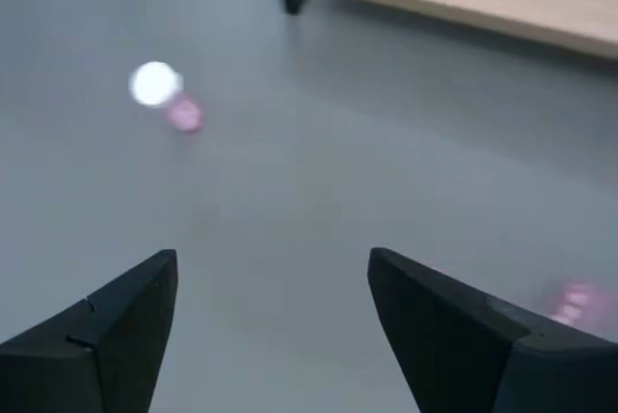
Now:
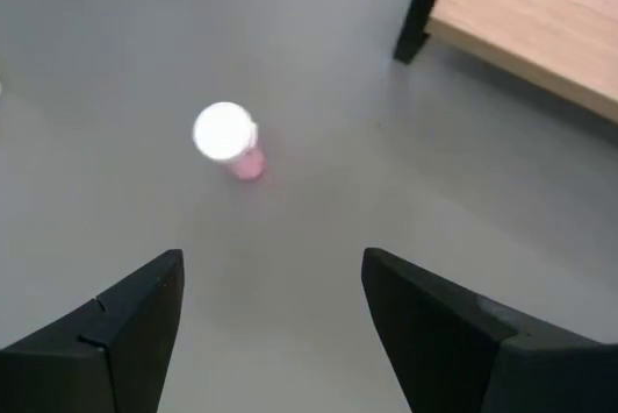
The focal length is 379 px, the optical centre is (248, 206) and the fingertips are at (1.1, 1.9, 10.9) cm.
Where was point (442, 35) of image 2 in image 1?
out of view
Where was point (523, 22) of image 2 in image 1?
out of view
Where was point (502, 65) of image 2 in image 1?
out of view
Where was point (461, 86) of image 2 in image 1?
[343, 23]
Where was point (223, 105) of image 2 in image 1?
[150, 65]
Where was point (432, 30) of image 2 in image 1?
out of view
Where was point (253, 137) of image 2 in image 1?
[179, 83]
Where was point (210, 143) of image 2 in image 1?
[146, 94]
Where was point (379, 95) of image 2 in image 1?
[279, 43]
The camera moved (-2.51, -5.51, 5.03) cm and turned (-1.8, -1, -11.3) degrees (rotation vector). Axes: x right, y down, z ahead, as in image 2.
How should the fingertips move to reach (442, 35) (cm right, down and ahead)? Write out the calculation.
In image 1: out of view, so can't triangulate
Depth ~ 18.3 cm
Right of the camera ~ 9.5 cm
Down from the camera ~ -8.4 cm
From the fingertips = (right, down, depth) - fingertips = (9.5, -8.4, 18.3) - (1.1, 1.9, 10.9) = (8.4, -10.3, 7.4) cm
Between the fingers? no
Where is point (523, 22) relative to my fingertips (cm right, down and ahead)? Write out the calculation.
In image 1: out of view, so can't triangulate
Depth ~ 17.2 cm
Right of the camera ~ 12.7 cm
Down from the camera ~ -8.5 cm
From the fingertips = (right, down, depth) - fingertips = (12.7, -8.5, 17.2) - (1.1, 1.9, 10.9) = (11.6, -10.4, 6.3) cm
Between the fingers? no
